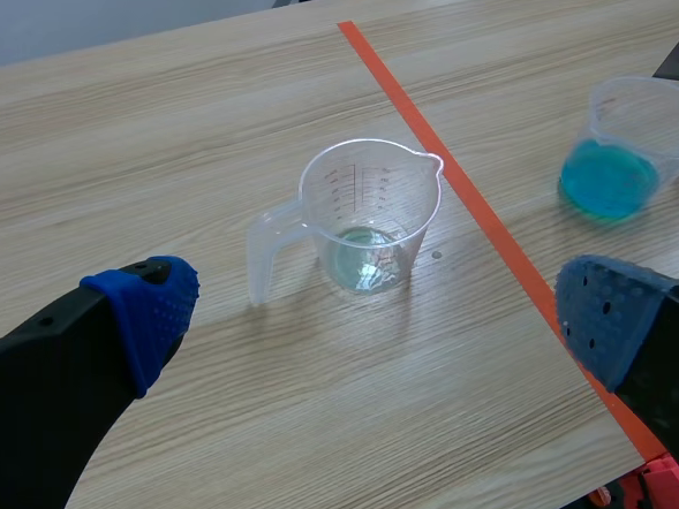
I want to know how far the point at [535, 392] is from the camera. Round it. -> The camera is 31 cm from the point at [535, 392].
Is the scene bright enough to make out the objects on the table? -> Yes, the scene is evenly and brightly lit.
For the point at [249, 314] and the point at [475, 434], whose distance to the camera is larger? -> Probably the point at [249, 314].
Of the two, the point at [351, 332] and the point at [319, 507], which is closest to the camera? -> The point at [319, 507].
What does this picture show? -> A gripper with blue-tipped fingers is over a wood-grain table holding a clear measuring cup with a handle, another clear container with blue liquid, and a strip of orange-red tape.
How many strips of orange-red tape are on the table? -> One strip
